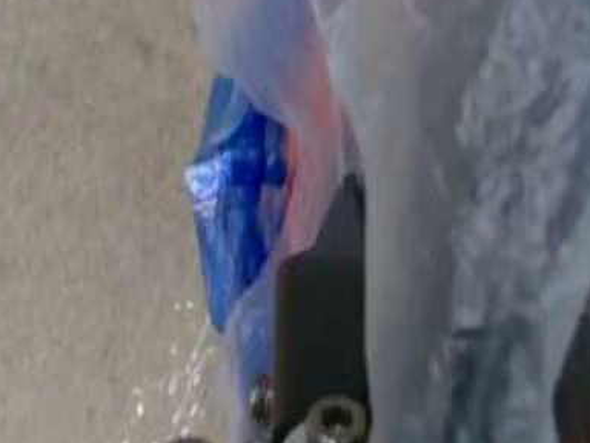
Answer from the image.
> How far from the camera would you say the spot at (96, 116) is (cm)? Number only.
38
> So how far away from us is the spot at (140, 223) in this picture (cm)? Number only.
39
> Say the depth of the spot at (183, 62). In cm, please. Number only.
39
> Measure the straight-line distance from the spot at (162, 37) to the spot at (99, 171). In cm, please. Number only.
6
